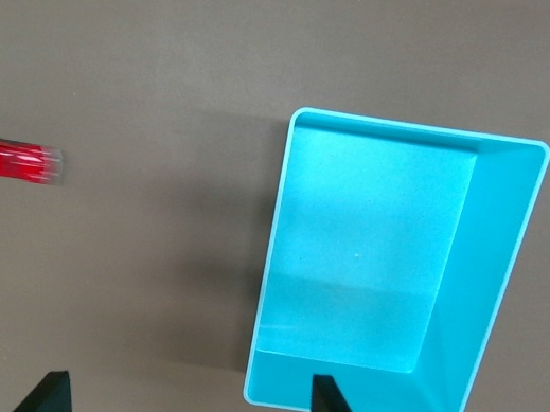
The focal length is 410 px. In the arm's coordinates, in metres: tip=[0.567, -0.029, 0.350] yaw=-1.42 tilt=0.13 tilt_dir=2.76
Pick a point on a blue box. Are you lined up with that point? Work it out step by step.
Blue box: pixel (402, 217)
Going straight down, the gripper lands at: (228, 220)
Gap right in the picture ≈ 0.212 m
Gap up in the picture ≈ 0.002 m
Picture right, in the arm's axes = (cos(yaw), sin(yaw)) = (cos(-1.42), sin(-1.42)) = (0.150, -0.989)
Picture up, in the arm's axes = (-sin(yaw), cos(yaw)) = (0.989, 0.150)
Move = gap right × picture right + gap up × picture up = 0.212 × (0.150, -0.989) + 0.002 × (0.989, 0.150) = (0.034, -0.209) m
Goal = tip + move = (0.567, -0.029) + (0.034, -0.209) = (0.601, -0.238) m
Distance to move = √(0.034² + (-0.209)²) = 0.212 m
Lined up (within 0.02 m)? 0.212 ≥ 0.02, so no
